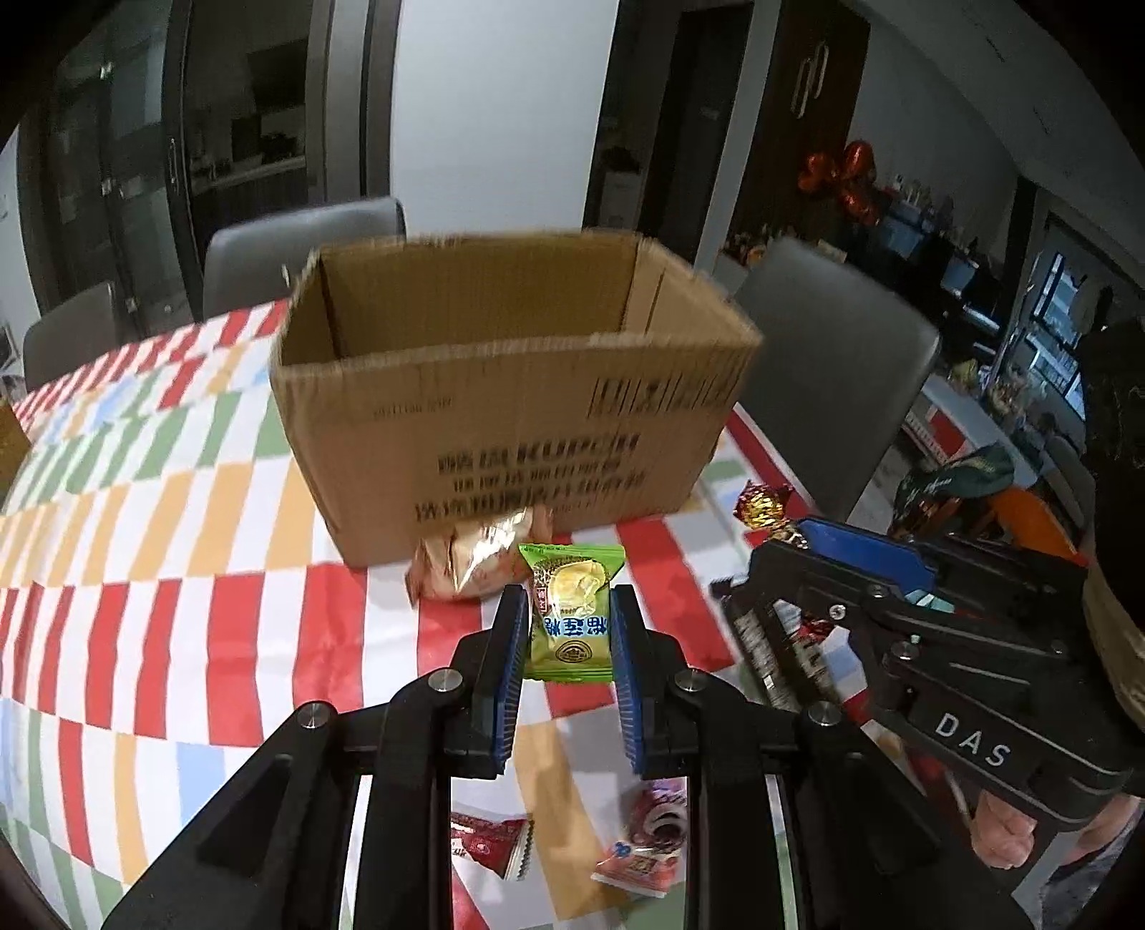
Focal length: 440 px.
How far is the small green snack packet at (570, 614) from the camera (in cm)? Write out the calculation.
Real span ≈ 3.8 cm
Opposite edges: (569, 681), (572, 544)
Span in the image = √((572 − 569)² + (681 − 544)²) = 137 px
Distance from the camera = focal length × real span / span in the image = 440 × 3.8 / 137 = 12.2 cm
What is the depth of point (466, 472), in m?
0.210
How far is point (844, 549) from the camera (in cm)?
13.5
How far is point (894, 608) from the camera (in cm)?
8.5
